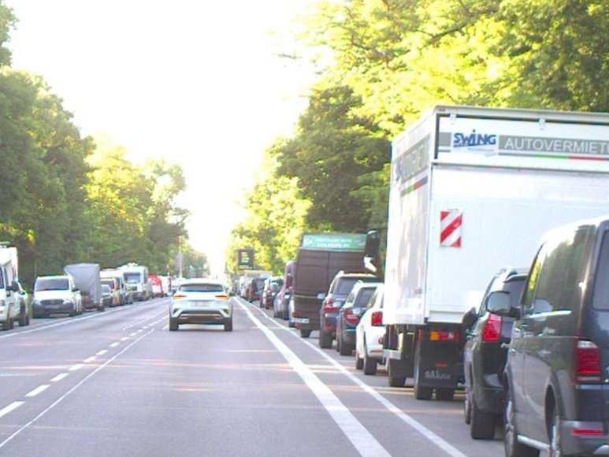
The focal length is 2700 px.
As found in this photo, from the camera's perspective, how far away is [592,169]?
31667 millimetres

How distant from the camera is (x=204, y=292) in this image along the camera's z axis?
7613 cm

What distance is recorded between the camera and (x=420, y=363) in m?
37.6

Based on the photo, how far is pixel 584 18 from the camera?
4708 cm
